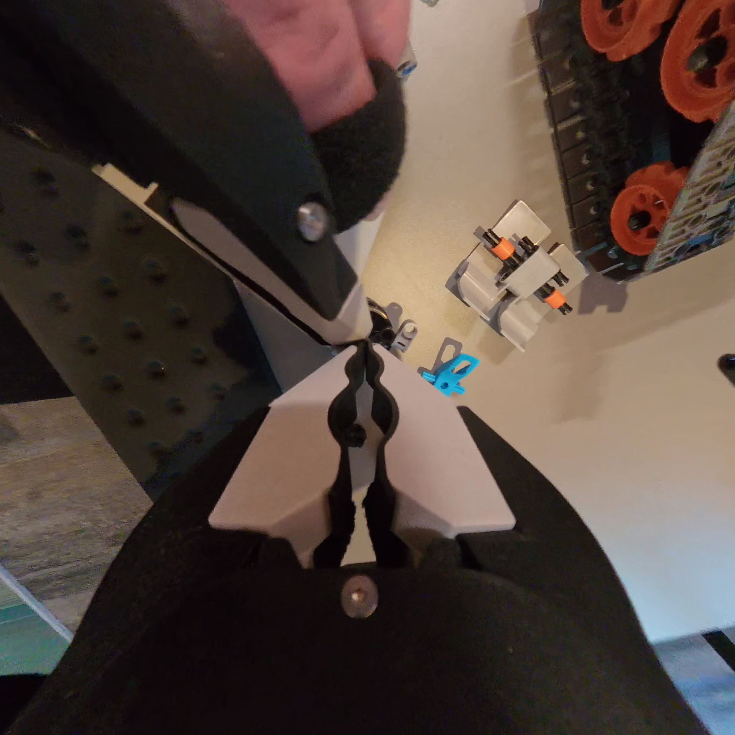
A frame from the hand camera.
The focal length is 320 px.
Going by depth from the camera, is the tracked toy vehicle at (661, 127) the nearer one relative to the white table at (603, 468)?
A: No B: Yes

B: Yes

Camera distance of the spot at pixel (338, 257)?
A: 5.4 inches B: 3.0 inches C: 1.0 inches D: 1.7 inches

B: 3.0 inches

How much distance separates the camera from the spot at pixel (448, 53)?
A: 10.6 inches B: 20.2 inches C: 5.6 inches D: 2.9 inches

C: 5.6 inches

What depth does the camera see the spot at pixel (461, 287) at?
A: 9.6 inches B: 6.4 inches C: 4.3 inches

B: 6.4 inches

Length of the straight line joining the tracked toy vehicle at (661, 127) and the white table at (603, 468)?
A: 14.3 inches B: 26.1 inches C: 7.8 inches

C: 7.8 inches

